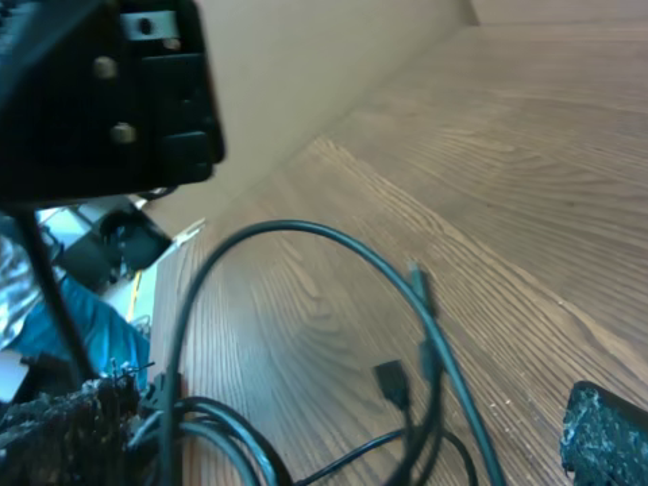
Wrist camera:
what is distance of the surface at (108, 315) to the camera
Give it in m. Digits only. 1.297
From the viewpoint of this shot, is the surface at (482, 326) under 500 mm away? Yes
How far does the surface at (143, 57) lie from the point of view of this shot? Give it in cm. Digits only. 15.9
